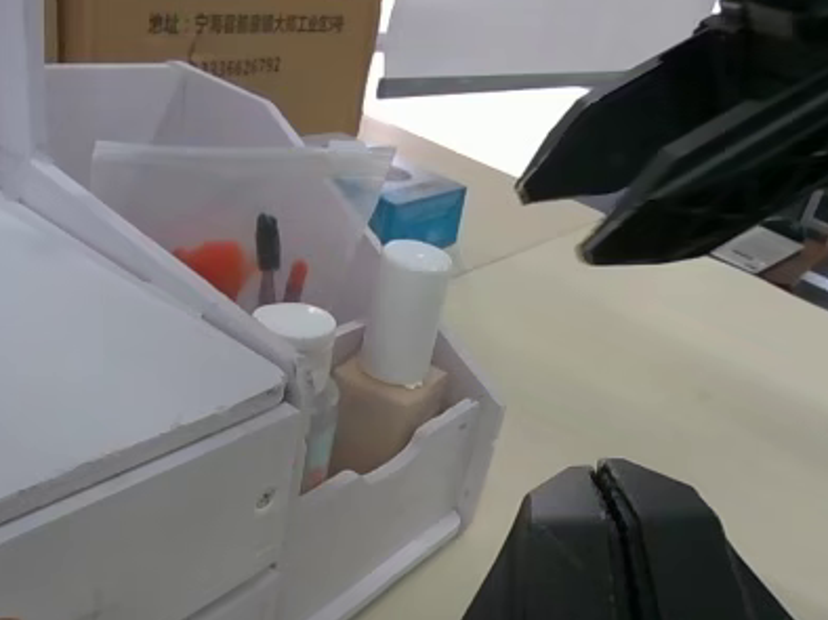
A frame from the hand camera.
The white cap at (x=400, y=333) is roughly 2.3 cm across.
